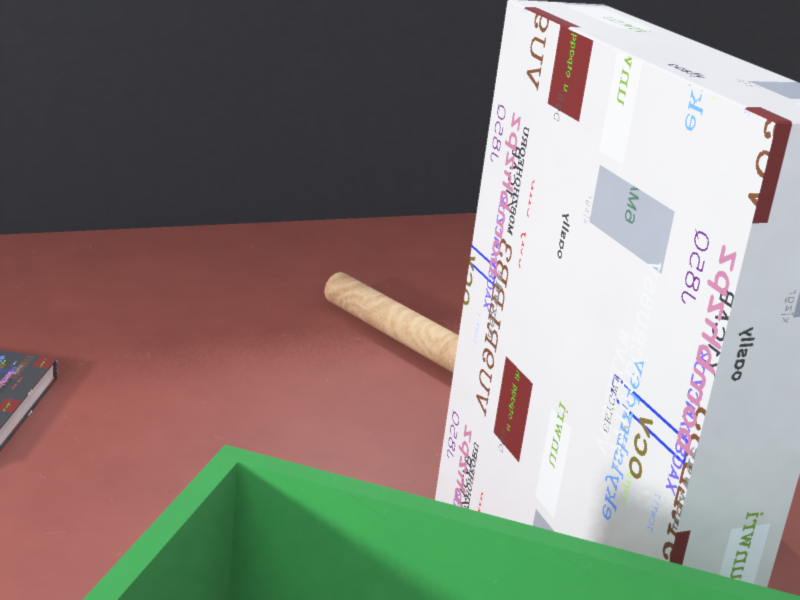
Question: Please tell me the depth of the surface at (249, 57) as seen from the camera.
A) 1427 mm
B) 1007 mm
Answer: B

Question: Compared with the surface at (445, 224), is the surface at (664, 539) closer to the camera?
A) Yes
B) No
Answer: A

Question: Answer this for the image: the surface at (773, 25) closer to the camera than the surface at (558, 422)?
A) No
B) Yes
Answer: A

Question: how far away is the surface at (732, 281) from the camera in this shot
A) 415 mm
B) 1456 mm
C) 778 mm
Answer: A

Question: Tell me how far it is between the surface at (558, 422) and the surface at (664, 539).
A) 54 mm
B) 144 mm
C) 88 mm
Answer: C

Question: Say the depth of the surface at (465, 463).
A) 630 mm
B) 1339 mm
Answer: A

